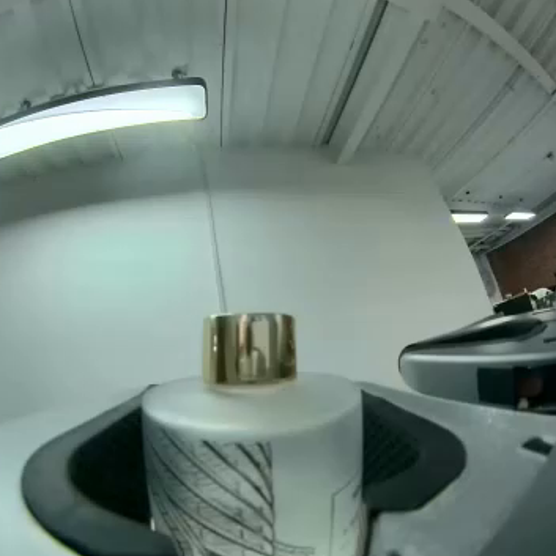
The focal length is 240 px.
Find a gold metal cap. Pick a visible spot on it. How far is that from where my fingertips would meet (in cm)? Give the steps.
Where the fingertips would meet: pixel (270, 383), depth ≈ 11.0 cm
Gold metal cap: pixel (251, 348), depth ≈ 9.0 cm
Forward = object depth − fingertip depth = 9.0 − 11.0 = -2.0 cm
Right of the fingertips ≈ -0.9 cm
Down from the fingertips ≈ -2.4 cm
Distance = √(forward² + right² + down²) = √((-2.0)² + (-0.9)² + (-2.4)²) = 3.3 cm
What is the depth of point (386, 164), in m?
1.819
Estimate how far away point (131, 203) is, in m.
1.333
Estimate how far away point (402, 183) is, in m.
1.748
